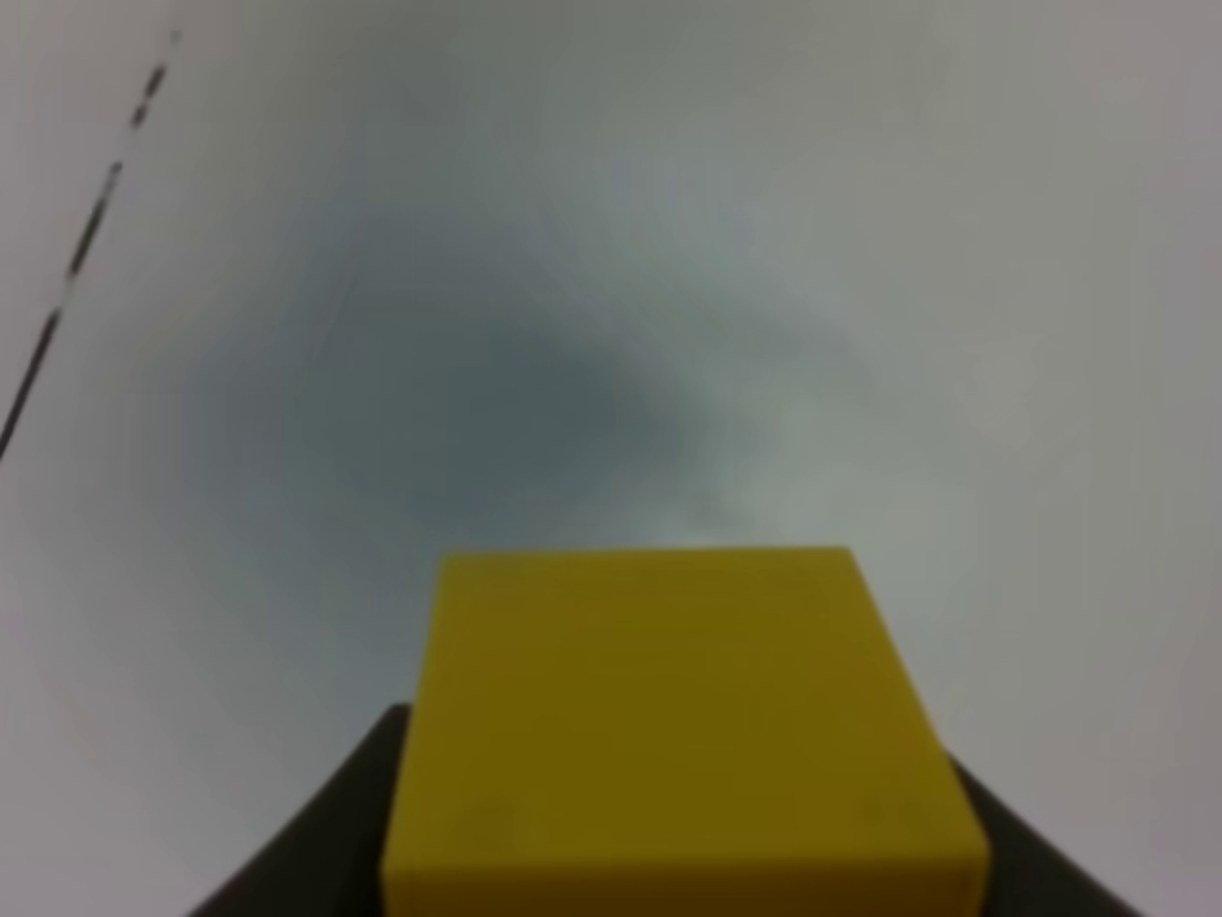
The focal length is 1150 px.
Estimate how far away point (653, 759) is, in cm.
8.9
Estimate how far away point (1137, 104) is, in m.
0.206
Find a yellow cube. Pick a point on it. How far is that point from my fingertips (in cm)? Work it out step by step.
Where the fingertips would meet: pixel (653, 748), depth ≈ 12.4 cm
Yellow cube: pixel (678, 734), depth ≈ 9.2 cm
Forward = object depth − fingertip depth = 9.2 − 12.4 = -3.2 cm
Right of the fingertips ≈ 0.1 cm
Down from the fingertips ≈ -0.9 cm
Distance = √(forward² + right² + down²) = √((-3.2)² + 0.1² + (-0.9)²) = 3.3 cm
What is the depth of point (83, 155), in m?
0.199
